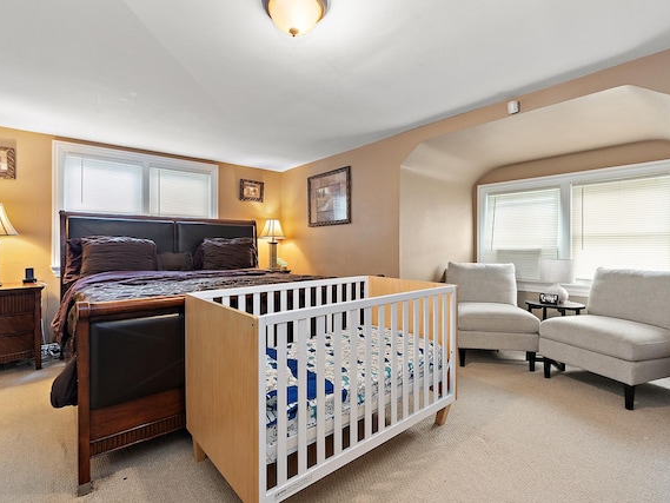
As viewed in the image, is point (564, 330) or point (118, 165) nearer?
point (564, 330)

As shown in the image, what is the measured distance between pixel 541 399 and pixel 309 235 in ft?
10.4

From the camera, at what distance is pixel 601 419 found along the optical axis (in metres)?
2.14

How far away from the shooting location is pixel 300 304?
2478 mm

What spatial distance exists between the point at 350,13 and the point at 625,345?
8.91 ft

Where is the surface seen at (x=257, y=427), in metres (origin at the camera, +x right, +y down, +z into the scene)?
(-0.26, 0.59, 1.14)

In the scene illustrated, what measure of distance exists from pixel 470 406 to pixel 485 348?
3.01ft

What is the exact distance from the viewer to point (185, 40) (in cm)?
189

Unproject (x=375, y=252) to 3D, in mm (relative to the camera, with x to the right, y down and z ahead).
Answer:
(443, 12, 3724)

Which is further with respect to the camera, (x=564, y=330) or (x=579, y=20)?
(x=564, y=330)

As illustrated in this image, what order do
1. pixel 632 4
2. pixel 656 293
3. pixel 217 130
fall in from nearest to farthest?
1. pixel 632 4
2. pixel 656 293
3. pixel 217 130

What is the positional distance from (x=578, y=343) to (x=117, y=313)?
3096mm

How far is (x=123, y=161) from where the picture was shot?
389 cm

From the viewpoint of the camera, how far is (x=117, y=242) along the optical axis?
3344 millimetres

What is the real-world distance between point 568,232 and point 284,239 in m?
3.58

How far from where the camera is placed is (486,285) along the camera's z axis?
363 centimetres

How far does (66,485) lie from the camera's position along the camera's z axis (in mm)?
1525

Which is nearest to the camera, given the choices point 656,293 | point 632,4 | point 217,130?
point 632,4

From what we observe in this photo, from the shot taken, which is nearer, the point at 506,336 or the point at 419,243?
the point at 506,336

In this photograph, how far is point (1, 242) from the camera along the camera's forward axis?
10.6 ft

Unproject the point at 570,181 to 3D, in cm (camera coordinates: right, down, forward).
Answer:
(252, -74, 360)

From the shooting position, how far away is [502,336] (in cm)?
304

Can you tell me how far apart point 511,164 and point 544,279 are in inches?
59.2
